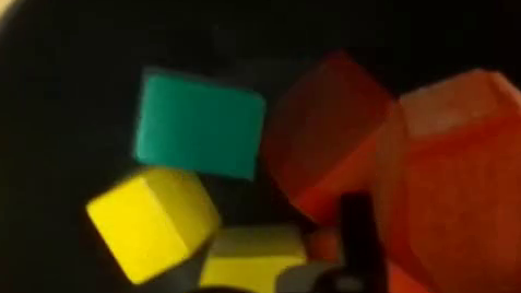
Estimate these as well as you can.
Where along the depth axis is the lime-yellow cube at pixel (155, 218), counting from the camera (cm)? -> 23.8cm
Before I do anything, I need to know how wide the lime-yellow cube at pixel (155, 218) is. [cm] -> 3.5cm
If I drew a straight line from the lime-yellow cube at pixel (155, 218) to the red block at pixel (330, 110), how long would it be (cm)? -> 6.1cm
